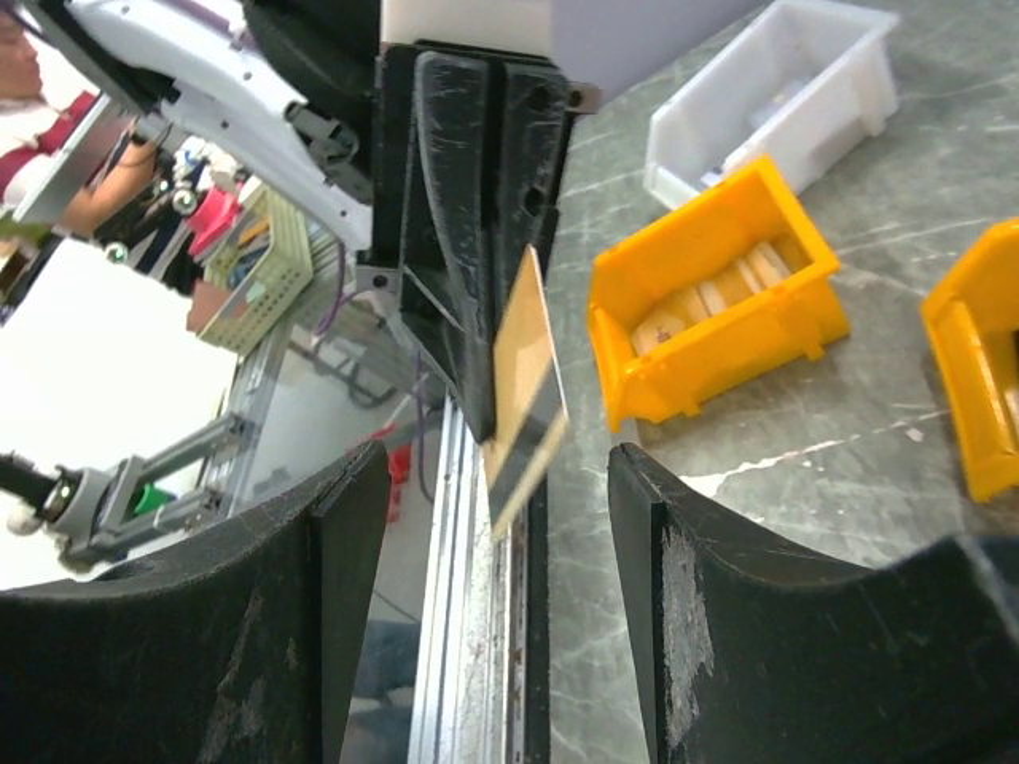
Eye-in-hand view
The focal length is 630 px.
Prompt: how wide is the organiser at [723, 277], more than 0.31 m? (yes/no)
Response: no

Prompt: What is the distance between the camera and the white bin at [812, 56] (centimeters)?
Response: About 50.6 cm from the camera.

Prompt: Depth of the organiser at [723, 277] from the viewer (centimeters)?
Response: About 47.4 cm from the camera.

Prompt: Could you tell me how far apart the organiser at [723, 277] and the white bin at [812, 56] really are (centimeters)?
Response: 20.7 cm

